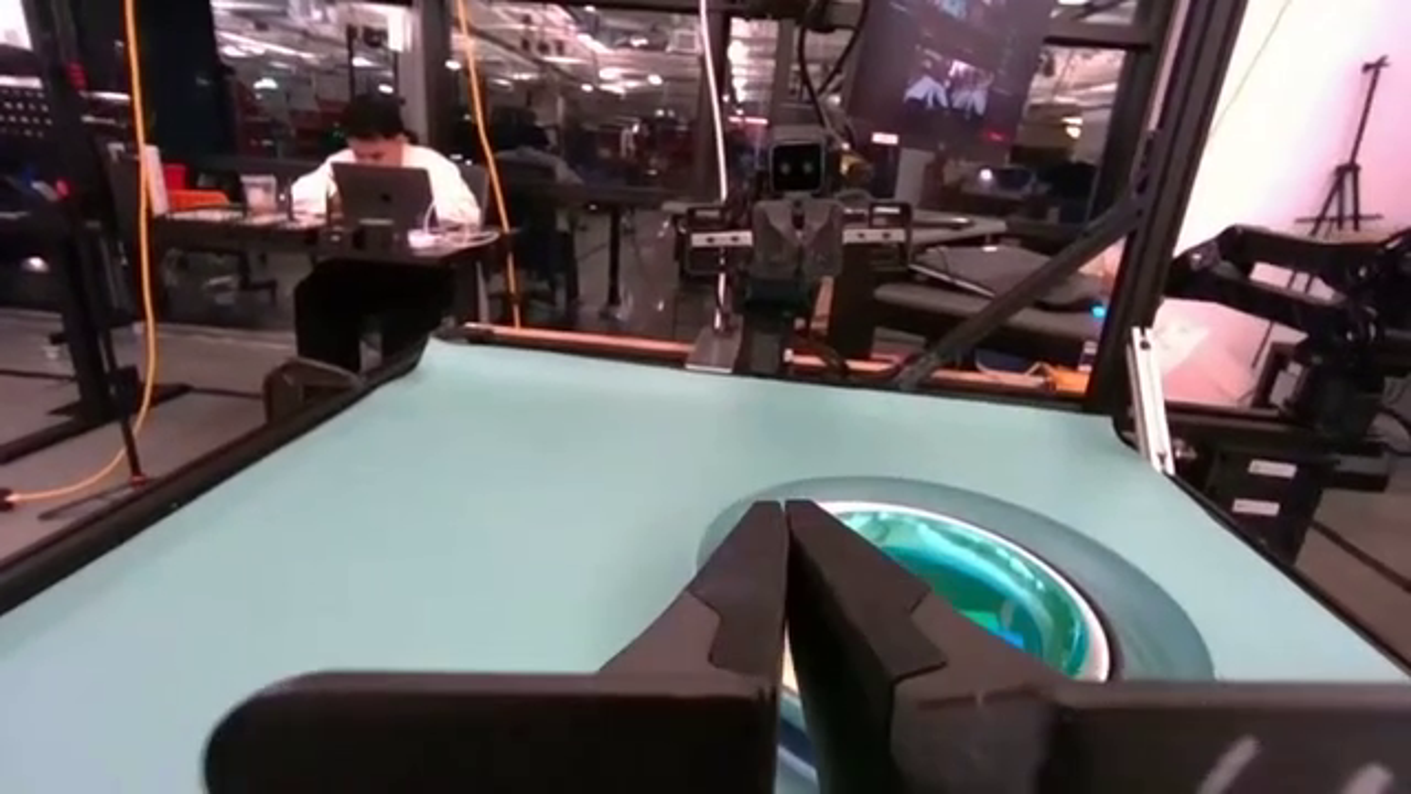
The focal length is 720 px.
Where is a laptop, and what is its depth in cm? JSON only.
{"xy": [384, 195], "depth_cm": 225.9}
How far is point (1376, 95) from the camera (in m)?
2.899
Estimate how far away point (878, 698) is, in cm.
6.2
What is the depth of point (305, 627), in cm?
37.3
